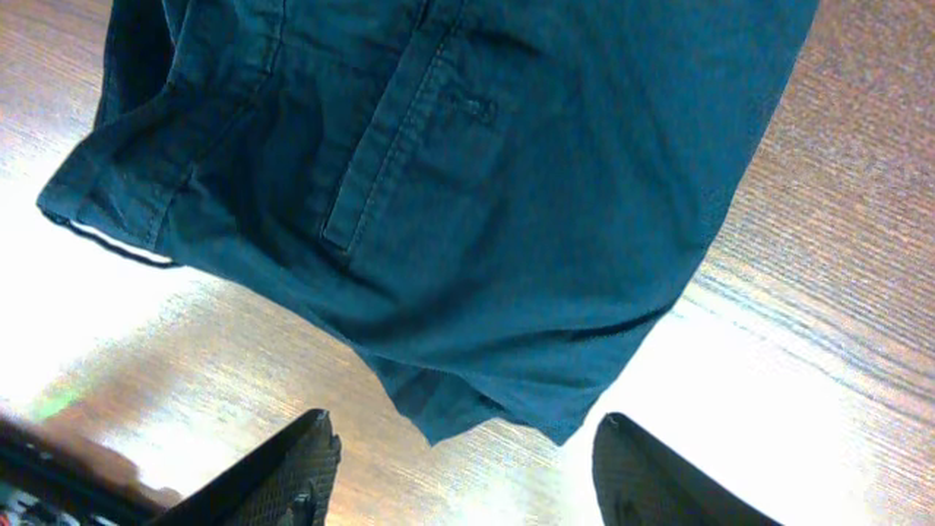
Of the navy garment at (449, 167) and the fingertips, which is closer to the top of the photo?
the navy garment at (449, 167)
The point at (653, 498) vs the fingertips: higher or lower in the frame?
lower
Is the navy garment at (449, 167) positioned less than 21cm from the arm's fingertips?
yep
